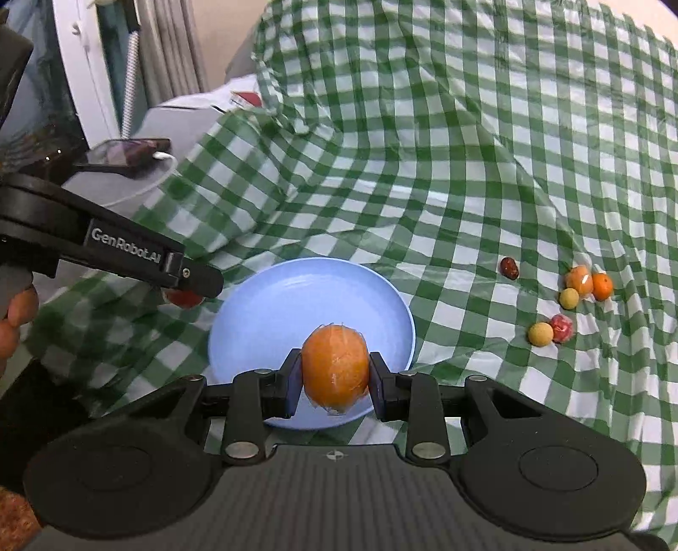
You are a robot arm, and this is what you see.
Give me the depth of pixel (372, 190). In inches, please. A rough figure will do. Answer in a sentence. It's about 20 inches away.
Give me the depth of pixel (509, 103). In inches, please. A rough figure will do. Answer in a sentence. It's about 16 inches away.
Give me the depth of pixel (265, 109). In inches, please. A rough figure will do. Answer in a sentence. It's about 19 inches away.
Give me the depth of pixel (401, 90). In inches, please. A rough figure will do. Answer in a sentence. It's about 19 inches away.
